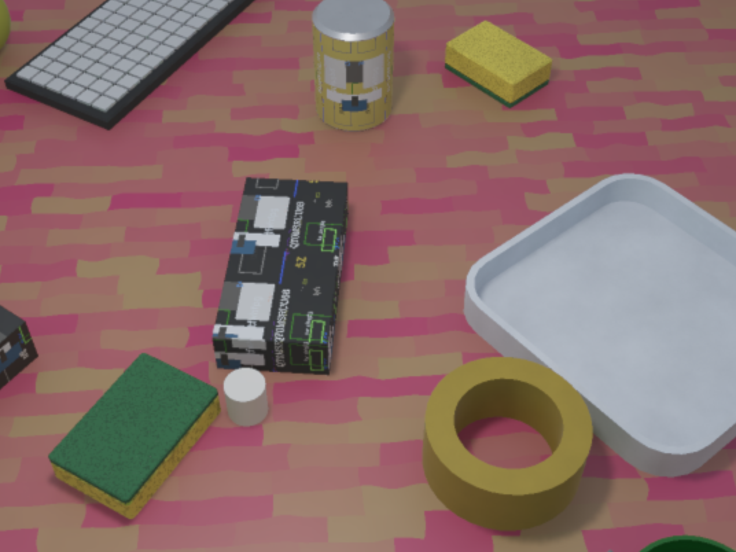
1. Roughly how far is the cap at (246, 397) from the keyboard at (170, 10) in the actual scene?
roughly 52.5cm
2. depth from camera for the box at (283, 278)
roughly 84.1cm
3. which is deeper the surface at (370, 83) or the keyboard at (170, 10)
the keyboard at (170, 10)
